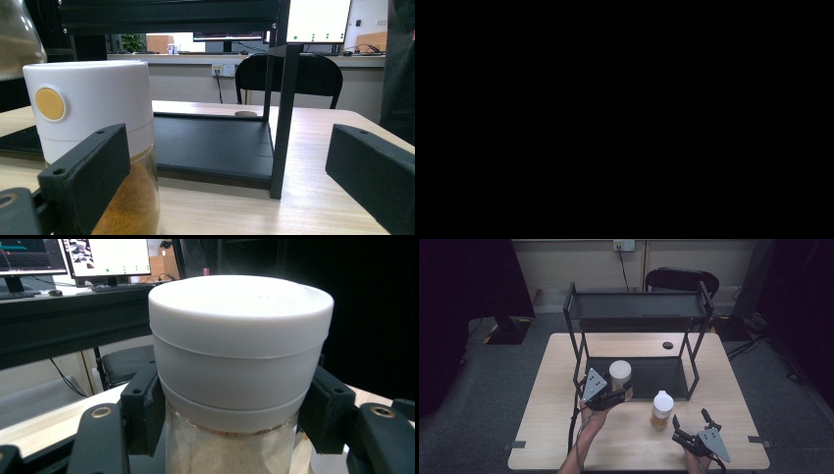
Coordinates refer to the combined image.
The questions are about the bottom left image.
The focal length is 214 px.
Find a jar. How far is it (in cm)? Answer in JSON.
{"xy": [240, 361], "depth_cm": 5.6}
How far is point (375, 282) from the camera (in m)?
0.883
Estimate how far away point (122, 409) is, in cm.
7.3
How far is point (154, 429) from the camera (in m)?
0.082
